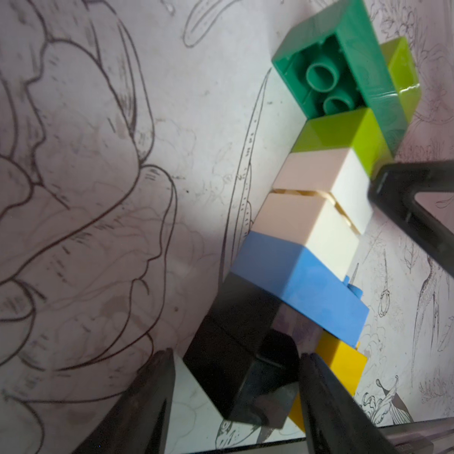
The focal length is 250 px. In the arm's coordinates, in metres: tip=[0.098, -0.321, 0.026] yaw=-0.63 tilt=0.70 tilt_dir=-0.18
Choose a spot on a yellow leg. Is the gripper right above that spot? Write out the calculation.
Yellow leg: pixel (341, 361)
Spot straight below the gripper: (237, 367)
Offset right in the image ≈ 0.043 m
Offset up in the image ≈ -0.007 m, after correcting for the viewing angle (in raw pixels, the point is above the landing spot)
Image right, in the arm's axes = (cos(yaw), sin(yaw)) = (cos(-0.63), sin(-0.63)) = (0.808, -0.589)
Image up, in the arm's axes = (-sin(yaw), cos(yaw)) = (0.589, 0.808)
Move = offset right × image right + offset up × image up = 0.043 × (0.808, -0.589) + (-0.007) × (0.589, 0.808) = (0.031, -0.031) m
Goal = tip + move = (0.098, -0.321) + (0.031, -0.031) = (0.129, -0.352) m
Distance to move = √(0.031² + (-0.031)²) = 0.044 m
Lined up (within 0.02 m)? 0.044 ≥ 0.02, so no
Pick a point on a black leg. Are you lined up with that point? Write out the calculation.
Black leg: pixel (231, 377)
Spot straight below the gripper: (237, 367)
Offset right in the image ≈ -0.007 m
Offset up in the image ≈ 0.005 m, after correcting for the viewing angle (in raw pixels, the point is below the landing spot)
Image right, in the arm's axes = (cos(yaw), sin(yaw)) = (cos(-0.63), sin(-0.63)) = (0.808, -0.589)
Image up, in the arm's axes = (-sin(yaw), cos(yaw)) = (0.589, 0.808)
Move = offset right × image right + offset up × image up = -0.007 × (0.808, -0.589) + 0.005 × (0.589, 0.808) = (-0.003, 0.008) m
Goal = tip + move = (0.098, -0.321) + (-0.003, 0.008) = (0.095, -0.313) m
Distance to move = √((-0.003)² + 0.008²) = 0.009 m
Lined up (within 0.02 m)? 0.009 < 0.02, so yes
